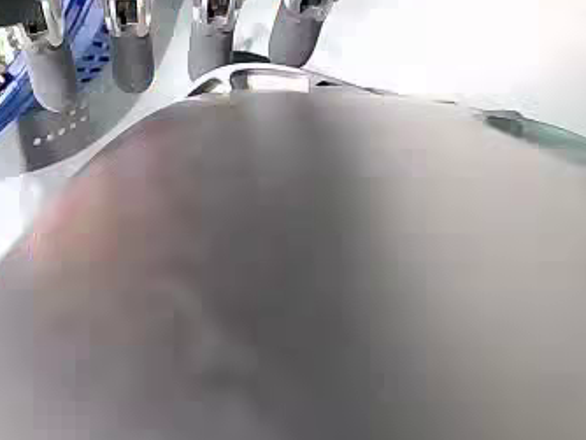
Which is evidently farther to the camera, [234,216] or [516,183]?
[516,183]

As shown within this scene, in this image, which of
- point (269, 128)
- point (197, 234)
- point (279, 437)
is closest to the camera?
point (279, 437)

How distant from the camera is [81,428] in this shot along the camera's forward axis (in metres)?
0.07

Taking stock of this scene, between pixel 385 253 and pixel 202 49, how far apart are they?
0.11m

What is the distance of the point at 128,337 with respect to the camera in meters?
0.09

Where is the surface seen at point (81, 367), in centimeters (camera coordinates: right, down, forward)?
(-3.3, 2.3, 8.1)

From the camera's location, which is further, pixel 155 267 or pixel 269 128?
pixel 269 128

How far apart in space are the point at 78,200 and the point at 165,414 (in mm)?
55

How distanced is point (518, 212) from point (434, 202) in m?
0.03

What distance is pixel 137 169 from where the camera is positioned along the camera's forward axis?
12.4cm

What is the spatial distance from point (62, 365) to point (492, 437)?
64 millimetres

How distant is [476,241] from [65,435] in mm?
93

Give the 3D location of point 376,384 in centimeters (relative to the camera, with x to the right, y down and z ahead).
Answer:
(1.2, 2.6, 8.9)

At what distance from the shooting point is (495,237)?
0.14 metres

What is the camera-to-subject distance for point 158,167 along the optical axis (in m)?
0.12

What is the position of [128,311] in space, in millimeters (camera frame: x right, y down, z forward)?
(-27, 15, 88)

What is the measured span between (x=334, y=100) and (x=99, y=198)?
0.07 m

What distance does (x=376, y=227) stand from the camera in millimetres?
117

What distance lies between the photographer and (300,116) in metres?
0.14

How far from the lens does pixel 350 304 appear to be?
0.332ft

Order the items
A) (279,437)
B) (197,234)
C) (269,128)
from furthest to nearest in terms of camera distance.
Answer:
(269,128)
(197,234)
(279,437)

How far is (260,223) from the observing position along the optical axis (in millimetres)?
108

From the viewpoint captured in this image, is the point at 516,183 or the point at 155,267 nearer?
the point at 155,267
